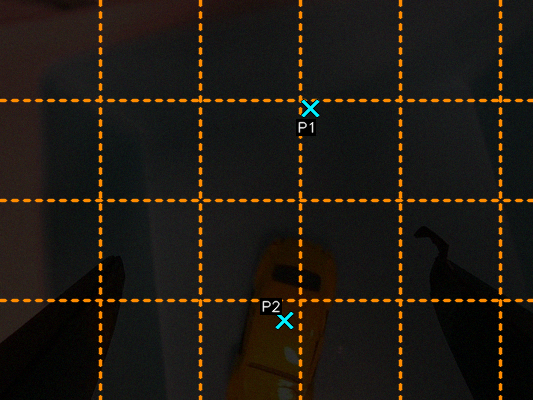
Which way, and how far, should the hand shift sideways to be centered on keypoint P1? My estimate is 4.2 centimeters to the right.
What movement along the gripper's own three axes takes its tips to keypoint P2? Keypoint P2 is 1.7 centimeters to the right, 9.2 centimeters down and 5.5 centimeters forward.
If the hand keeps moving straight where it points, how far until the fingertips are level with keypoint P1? Looks like 16.2 centimeters.
